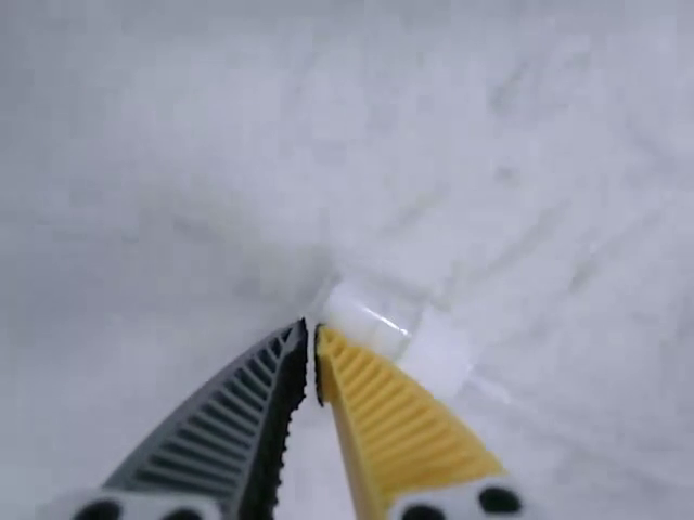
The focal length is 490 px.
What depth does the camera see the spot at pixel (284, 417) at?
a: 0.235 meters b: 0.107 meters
b
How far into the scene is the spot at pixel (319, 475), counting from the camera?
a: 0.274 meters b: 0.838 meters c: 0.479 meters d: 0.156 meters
d
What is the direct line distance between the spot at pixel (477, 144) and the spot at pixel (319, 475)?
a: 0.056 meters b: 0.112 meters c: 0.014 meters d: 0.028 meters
b
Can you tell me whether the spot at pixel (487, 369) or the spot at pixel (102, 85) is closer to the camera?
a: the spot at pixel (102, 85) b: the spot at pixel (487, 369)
a
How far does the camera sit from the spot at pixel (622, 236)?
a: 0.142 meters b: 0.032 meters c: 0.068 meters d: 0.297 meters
a
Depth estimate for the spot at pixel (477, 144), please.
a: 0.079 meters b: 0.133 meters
b
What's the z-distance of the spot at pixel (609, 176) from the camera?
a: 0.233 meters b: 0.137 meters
b
